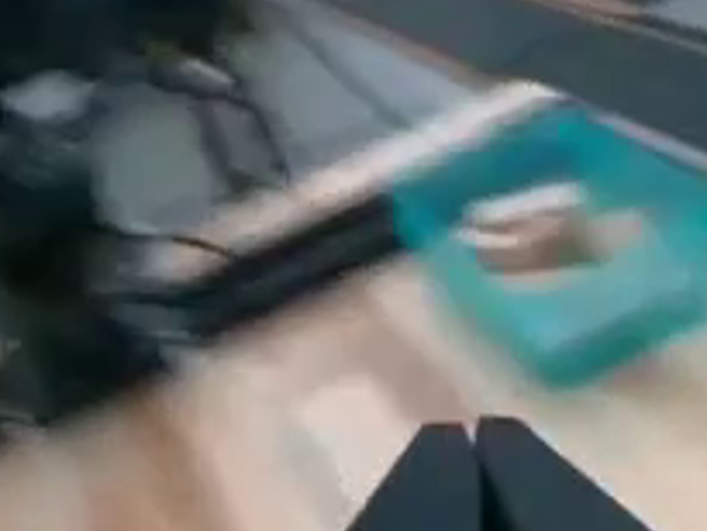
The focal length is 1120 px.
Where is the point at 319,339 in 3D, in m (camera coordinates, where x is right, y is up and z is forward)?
(-0.021, -0.045, 0.686)

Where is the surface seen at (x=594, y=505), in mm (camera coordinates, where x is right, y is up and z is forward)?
(18, -18, 85)

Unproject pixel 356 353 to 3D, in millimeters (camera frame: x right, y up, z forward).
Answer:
(2, -52, 662)

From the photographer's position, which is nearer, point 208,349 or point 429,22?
point 208,349

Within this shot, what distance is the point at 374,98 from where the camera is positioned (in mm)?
3685

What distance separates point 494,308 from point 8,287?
285 mm

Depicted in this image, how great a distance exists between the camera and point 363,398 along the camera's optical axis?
62.1 cm

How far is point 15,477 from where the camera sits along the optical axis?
65.5cm

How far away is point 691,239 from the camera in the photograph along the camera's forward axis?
0.569 metres

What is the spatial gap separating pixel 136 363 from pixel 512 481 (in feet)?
2.081

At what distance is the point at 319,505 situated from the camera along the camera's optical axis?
55.3 centimetres

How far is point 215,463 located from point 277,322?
0.452ft

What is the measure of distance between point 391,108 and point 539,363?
3.020m

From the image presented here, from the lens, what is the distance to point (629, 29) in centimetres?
360.5

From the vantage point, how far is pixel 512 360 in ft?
1.999

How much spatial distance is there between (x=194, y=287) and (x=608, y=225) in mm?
278

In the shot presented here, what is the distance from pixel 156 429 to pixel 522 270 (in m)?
0.235

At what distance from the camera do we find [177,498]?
593 mm

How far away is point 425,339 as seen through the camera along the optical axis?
2.139ft
